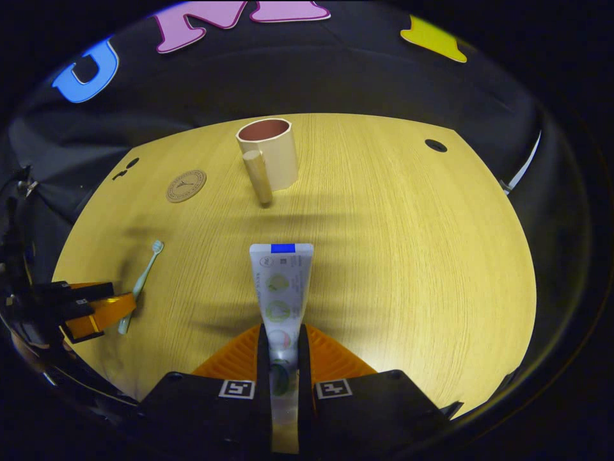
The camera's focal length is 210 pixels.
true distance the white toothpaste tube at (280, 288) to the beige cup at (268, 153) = 0.21 metres
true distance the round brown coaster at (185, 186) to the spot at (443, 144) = 0.58 metres
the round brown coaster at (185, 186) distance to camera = 0.34 metres
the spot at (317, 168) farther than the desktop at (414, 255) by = 0.10 metres
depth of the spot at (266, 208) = 0.29 metres
